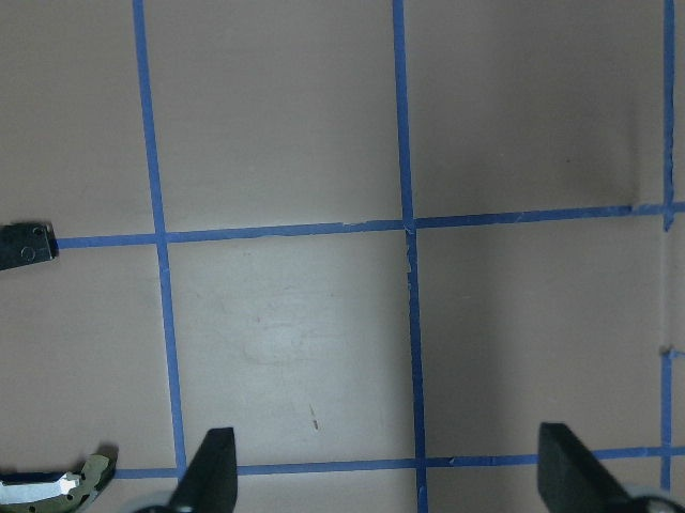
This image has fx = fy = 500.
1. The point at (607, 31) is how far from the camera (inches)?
Close to 17.7 in.
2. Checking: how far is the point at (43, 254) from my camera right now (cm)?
The depth is 47.4 cm.
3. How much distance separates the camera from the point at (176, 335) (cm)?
I'd say 48.9 cm.
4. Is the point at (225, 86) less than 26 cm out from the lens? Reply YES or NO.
NO
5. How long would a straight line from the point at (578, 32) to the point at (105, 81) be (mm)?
Just about 439 mm.
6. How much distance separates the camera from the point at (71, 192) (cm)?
I'd estimate 47.7 cm.
